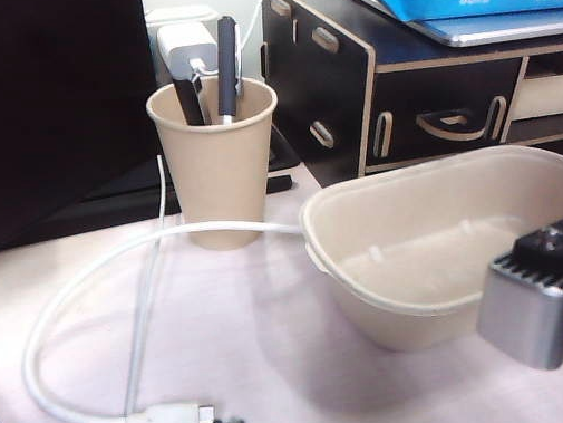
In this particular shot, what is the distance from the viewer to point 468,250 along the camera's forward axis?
31.9cm

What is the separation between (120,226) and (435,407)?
232 mm

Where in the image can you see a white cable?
[172, 417]

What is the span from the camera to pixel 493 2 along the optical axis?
320 mm

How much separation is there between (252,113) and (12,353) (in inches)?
7.60

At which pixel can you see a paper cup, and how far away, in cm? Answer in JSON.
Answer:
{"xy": [213, 155], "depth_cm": 28.1}

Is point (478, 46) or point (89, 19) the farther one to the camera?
point (478, 46)

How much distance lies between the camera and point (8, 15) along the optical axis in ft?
0.734

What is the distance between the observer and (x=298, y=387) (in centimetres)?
23.9

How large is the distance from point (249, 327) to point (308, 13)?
211 mm

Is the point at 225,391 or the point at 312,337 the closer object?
the point at 225,391

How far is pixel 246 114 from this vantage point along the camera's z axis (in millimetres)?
329

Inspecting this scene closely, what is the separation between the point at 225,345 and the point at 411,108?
0.175 metres

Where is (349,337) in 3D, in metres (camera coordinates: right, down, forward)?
(0.036, 0.067, 0.264)

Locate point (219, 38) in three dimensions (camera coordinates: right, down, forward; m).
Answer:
(-0.038, -0.104, 0.310)

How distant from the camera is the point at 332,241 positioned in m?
0.295

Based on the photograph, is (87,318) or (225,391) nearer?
(225,391)

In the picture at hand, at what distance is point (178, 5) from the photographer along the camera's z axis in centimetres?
46.6

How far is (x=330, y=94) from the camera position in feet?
1.102
